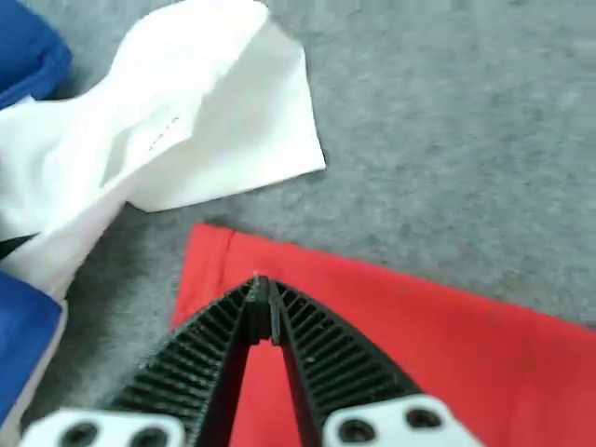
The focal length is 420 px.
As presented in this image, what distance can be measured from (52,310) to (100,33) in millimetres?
137

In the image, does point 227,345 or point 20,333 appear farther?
point 20,333

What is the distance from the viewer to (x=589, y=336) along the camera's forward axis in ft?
0.668

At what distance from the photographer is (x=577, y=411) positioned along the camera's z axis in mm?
199

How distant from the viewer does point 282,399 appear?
19.5 cm

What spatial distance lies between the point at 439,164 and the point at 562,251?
75 millimetres

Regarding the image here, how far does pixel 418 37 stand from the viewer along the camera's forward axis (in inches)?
8.60

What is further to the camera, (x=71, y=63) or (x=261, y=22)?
(x=71, y=63)

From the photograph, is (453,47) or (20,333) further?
(453,47)

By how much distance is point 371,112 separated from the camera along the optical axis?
213 millimetres

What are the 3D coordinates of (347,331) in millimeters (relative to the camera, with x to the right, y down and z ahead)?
(14, 27, 101)

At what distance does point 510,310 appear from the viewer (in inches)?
8.05

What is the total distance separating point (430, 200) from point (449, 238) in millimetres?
21

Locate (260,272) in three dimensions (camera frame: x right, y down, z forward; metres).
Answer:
(-0.013, 0.025, 0.198)

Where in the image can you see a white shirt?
(205,102)

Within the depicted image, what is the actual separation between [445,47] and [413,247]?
10.4cm

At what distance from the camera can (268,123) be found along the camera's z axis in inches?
8.23

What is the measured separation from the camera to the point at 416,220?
0.683ft

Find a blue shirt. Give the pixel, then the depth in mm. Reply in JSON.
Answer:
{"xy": [29, 46], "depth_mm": 192}
